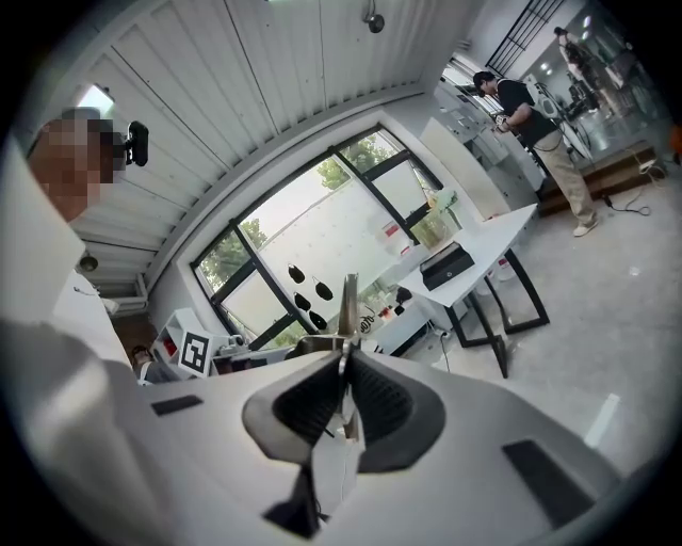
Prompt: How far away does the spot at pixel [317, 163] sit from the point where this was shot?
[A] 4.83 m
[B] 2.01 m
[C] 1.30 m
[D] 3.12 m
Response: [B]

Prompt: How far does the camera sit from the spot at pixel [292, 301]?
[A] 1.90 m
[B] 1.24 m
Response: [A]

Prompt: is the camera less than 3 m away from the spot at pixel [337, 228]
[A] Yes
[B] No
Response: [A]

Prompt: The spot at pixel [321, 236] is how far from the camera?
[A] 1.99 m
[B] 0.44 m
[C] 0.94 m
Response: [A]

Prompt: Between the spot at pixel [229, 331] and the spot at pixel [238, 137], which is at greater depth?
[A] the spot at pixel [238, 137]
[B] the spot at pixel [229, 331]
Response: [B]

